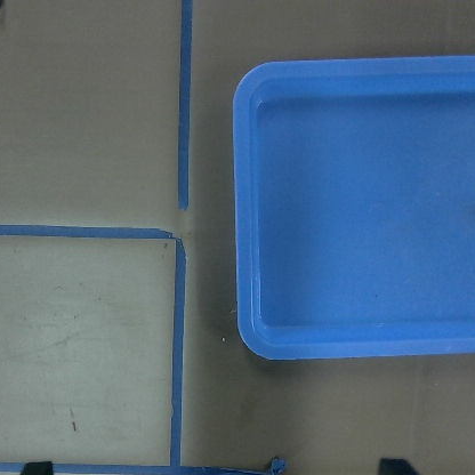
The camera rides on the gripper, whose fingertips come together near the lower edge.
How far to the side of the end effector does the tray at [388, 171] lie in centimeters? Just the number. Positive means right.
18.4

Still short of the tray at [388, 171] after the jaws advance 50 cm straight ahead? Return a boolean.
False

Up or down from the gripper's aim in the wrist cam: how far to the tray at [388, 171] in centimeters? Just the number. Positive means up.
11.7

